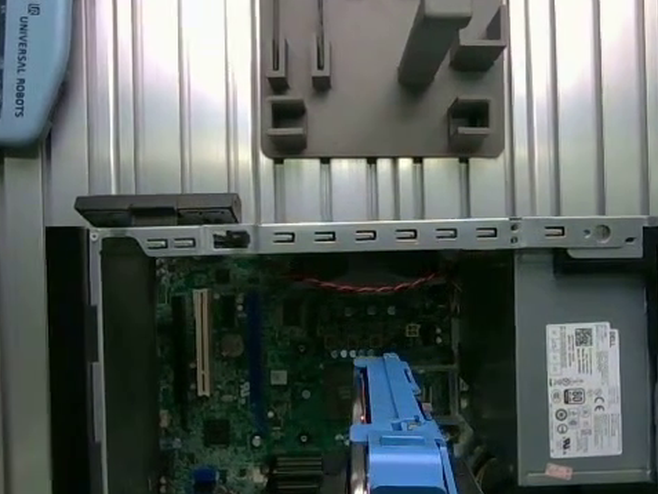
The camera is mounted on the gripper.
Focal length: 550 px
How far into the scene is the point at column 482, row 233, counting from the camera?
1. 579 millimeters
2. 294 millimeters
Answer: 2
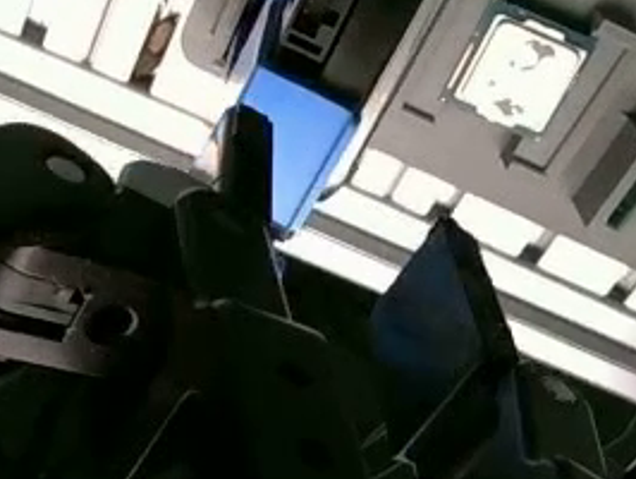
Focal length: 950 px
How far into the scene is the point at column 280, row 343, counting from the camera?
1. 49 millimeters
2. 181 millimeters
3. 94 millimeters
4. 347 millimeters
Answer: 3
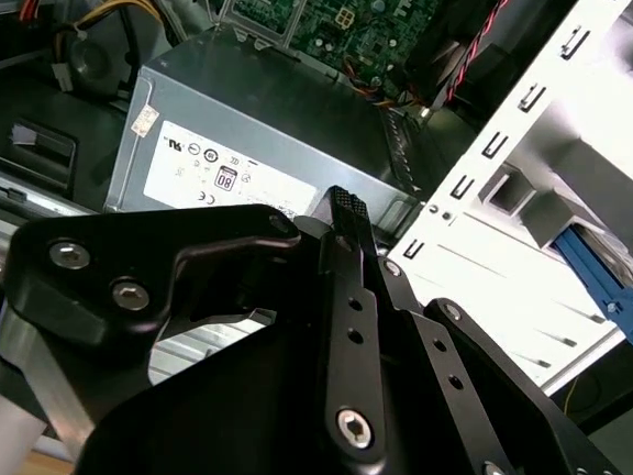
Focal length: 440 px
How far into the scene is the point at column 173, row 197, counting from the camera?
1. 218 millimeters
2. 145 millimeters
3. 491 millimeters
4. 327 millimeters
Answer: 1
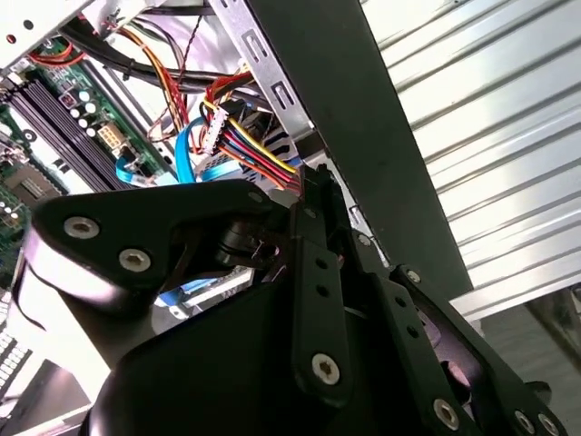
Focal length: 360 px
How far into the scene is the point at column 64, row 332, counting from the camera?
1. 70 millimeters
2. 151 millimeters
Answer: 1
